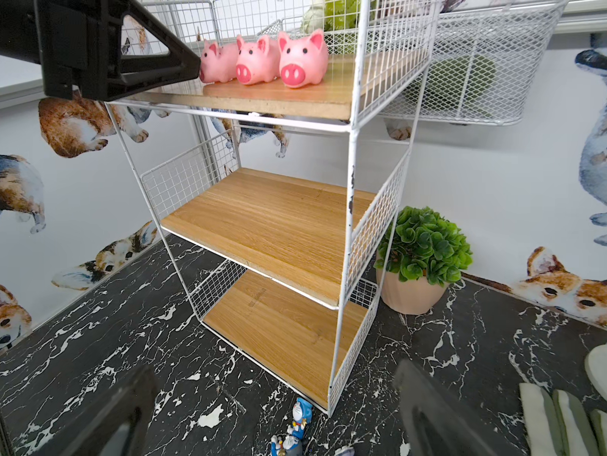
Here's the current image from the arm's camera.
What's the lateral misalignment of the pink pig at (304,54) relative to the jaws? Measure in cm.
Right by 1.6 cm
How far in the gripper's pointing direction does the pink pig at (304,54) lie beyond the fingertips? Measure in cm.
13.6 cm
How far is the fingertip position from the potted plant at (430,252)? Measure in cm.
36.6 cm
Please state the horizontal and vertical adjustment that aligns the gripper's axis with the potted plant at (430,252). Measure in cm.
Right by 22.6 cm, down by 10.9 cm
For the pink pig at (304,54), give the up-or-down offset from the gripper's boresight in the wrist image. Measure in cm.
Up by 11.0 cm
